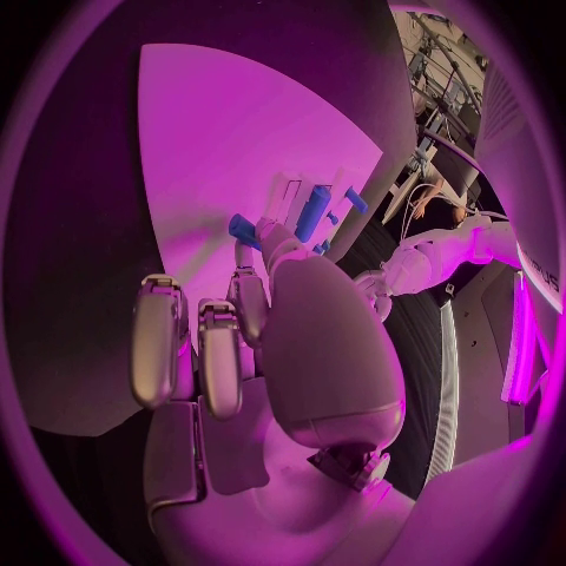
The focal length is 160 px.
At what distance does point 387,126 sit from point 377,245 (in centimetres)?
192.3

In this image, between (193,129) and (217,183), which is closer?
(193,129)

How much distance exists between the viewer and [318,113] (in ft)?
0.36

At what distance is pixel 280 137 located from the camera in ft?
0.35

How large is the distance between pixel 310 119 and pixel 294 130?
0.02 m

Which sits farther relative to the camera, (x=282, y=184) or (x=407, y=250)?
(x=407, y=250)

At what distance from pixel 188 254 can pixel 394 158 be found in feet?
1.73

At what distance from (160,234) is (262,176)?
0.294 ft

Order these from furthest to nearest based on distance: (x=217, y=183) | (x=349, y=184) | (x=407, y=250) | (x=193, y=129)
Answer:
(x=407, y=250), (x=349, y=184), (x=217, y=183), (x=193, y=129)

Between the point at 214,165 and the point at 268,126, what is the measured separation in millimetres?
46

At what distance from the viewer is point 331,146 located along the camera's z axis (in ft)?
0.50

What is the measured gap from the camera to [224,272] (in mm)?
180

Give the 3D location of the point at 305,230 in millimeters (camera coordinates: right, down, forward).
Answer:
(33, -50, 186)

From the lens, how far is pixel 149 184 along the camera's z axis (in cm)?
6.7

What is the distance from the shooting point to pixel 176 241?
0.349 feet

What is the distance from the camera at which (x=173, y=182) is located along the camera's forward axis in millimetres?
78

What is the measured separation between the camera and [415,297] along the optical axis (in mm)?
1626

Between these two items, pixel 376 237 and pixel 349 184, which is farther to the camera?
pixel 376 237

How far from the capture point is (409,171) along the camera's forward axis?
3.586 feet

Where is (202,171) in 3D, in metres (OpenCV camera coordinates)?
(-0.050, -0.058, 0.087)

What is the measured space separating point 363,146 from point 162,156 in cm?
26.0

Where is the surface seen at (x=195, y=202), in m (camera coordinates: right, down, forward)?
(-0.059, -0.046, 0.099)

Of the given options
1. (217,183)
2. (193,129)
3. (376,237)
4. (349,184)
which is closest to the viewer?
(193,129)
